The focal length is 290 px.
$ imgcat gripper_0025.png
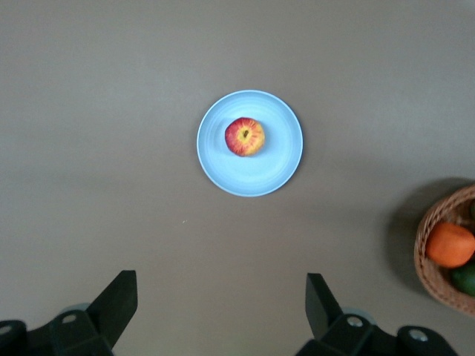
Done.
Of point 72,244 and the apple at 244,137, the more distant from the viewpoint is point 72,244.
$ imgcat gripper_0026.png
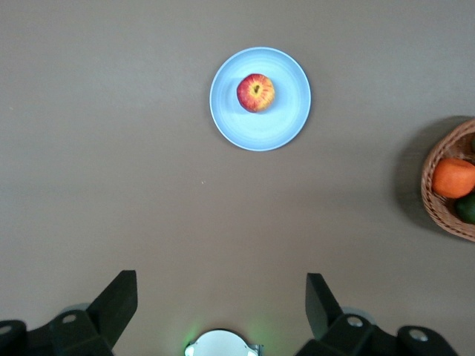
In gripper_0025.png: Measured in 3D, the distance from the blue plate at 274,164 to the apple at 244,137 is 9.4 cm.
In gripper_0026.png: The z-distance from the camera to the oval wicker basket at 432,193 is 56.1 cm.
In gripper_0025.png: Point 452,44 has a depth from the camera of 50.0 cm.
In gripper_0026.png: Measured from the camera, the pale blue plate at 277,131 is 59.2 cm away.
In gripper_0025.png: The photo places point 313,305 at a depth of 13.6 cm.
